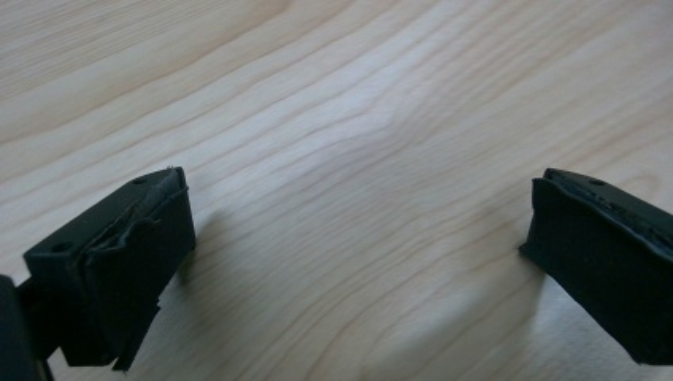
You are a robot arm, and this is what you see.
Prompt: Find out if the surface at (65, 350) is farther than 4 centimeters from the camera
True or false?
Response: true

Prompt: The surface at (535, 135) and the surface at (465, 354): which is further from the camera?
Response: the surface at (535, 135)

Prompt: Estimate the true distance between the surface at (535, 135) and the surface at (65, 350). (in cm)
Response: 12.7 centimeters

